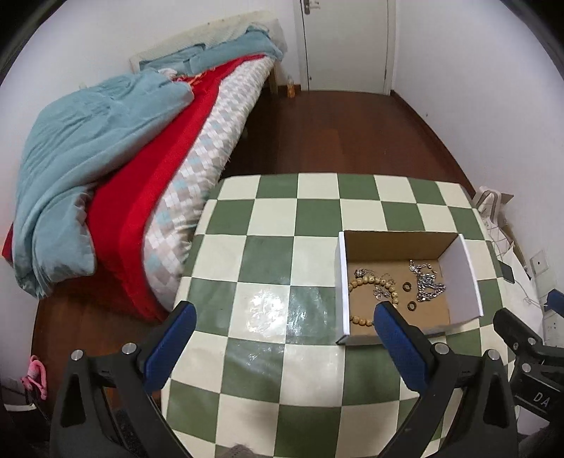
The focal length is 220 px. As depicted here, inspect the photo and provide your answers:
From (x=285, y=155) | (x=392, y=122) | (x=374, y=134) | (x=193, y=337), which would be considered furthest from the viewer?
(x=392, y=122)

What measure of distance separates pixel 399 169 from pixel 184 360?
49.78 inches

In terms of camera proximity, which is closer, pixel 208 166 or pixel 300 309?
pixel 300 309

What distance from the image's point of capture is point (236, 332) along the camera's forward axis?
261 mm

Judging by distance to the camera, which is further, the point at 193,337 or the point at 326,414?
the point at 193,337

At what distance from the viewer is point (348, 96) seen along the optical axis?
66.34 inches

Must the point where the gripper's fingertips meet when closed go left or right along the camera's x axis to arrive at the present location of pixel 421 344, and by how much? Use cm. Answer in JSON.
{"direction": "right", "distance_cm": 5.5}

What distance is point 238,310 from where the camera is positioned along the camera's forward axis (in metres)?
0.278

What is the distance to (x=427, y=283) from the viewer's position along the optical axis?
261mm

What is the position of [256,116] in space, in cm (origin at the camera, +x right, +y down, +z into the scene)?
(-21.5, -98.6, 152.6)

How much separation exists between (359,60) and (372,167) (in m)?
1.383

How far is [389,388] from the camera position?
0.648 feet

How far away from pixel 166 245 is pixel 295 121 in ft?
4.651

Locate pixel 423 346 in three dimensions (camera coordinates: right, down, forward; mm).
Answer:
(55, 42, 64)

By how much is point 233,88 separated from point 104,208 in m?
0.730

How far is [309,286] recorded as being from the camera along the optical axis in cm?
28.8

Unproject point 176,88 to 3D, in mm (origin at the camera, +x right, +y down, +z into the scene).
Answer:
(-386, -546, 568)

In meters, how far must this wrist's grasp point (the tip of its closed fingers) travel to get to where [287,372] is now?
0.160

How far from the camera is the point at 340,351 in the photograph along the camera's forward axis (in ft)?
0.770

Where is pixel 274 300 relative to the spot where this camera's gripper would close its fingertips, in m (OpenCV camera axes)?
(-0.012, 0.047, 0.151)

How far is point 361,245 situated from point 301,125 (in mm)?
1364

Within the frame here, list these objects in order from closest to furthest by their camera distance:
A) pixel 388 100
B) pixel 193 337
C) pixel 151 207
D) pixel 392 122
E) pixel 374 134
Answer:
1. pixel 193 337
2. pixel 151 207
3. pixel 374 134
4. pixel 392 122
5. pixel 388 100

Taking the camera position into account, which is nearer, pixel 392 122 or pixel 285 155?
pixel 285 155

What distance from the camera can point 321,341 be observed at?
24.5cm

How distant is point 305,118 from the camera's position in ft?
4.709

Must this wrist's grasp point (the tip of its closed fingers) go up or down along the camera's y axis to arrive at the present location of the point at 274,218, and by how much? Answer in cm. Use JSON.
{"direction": "up", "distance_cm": 7.0}

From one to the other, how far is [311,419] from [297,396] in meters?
0.037
